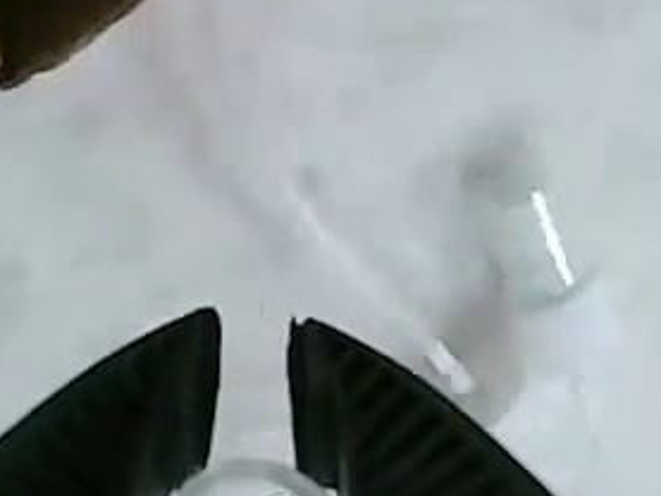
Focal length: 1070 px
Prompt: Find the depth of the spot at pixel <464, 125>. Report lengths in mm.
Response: 223 mm

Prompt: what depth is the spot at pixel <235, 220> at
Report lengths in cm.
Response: 21 cm

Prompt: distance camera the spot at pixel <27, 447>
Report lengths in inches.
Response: 4 in

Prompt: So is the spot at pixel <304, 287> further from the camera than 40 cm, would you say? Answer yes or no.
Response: no

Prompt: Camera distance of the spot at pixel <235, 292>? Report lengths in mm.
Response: 217 mm

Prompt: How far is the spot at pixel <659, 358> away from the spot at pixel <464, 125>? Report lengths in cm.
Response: 8 cm

